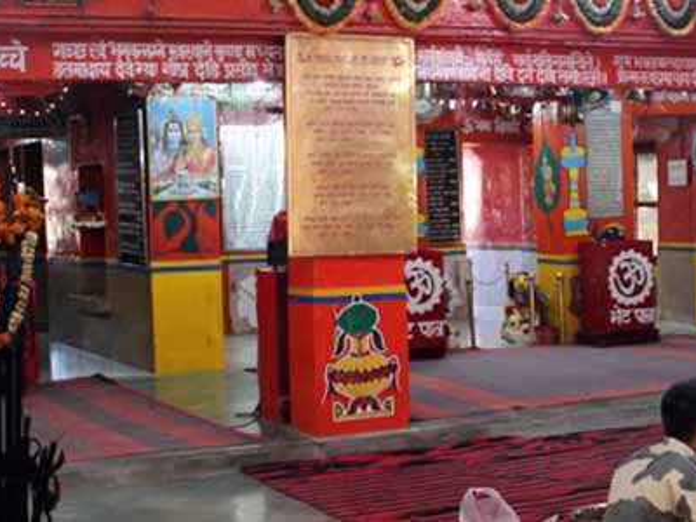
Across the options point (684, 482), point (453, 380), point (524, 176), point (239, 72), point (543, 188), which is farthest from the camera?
point (524, 176)

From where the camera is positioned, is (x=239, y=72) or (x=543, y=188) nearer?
(x=239, y=72)

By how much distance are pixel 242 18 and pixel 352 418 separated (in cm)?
252

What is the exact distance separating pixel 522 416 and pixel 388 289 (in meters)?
1.37

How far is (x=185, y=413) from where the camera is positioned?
10.6 meters

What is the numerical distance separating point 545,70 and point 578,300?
4124 millimetres

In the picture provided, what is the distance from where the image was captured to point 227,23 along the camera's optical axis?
910 centimetres

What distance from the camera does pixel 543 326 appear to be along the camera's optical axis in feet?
46.5

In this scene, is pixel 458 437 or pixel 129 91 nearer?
pixel 458 437

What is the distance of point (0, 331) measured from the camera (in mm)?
6806

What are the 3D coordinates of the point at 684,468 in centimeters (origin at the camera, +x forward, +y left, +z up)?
(438, -96, -60)

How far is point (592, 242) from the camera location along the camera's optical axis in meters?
13.7

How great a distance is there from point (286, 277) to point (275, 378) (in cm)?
66

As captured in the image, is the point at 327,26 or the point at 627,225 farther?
the point at 627,225

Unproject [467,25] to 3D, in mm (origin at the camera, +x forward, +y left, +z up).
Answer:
(9704, -754, 1491)

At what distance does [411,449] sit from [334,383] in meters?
0.64

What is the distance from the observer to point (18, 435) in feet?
21.8

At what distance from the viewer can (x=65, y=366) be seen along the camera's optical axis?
13.7 metres

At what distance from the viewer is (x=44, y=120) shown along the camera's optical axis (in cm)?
1523

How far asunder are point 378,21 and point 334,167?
37.4 inches

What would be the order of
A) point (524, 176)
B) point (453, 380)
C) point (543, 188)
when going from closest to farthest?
point (453, 380), point (543, 188), point (524, 176)

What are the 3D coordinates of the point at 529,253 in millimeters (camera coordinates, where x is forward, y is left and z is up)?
(17832, -2114, 91)

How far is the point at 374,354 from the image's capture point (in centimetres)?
953
